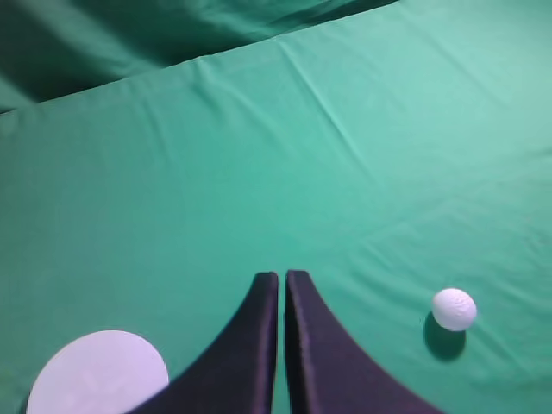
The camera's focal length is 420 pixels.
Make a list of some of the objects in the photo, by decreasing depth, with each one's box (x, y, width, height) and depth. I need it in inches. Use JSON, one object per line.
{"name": "white ball", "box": [432, 288, 45, 43], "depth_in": 15.6}
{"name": "white round plate", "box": [27, 330, 141, 84], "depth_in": 15.5}

